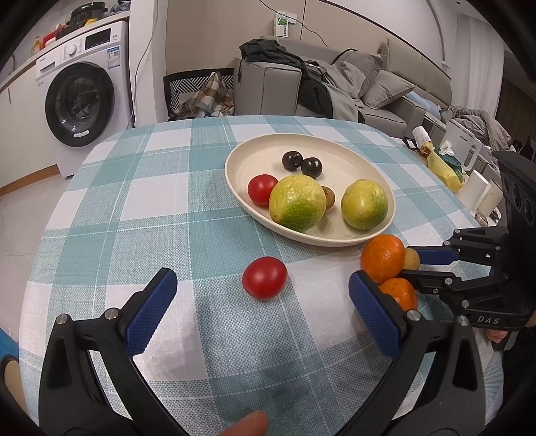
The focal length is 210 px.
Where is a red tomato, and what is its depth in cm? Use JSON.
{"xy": [265, 277], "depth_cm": 12.5}
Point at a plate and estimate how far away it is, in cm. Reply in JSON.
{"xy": [235, 168], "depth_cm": 22.6}
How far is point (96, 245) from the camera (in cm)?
14.9
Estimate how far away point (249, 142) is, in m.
0.256
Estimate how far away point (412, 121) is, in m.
1.133
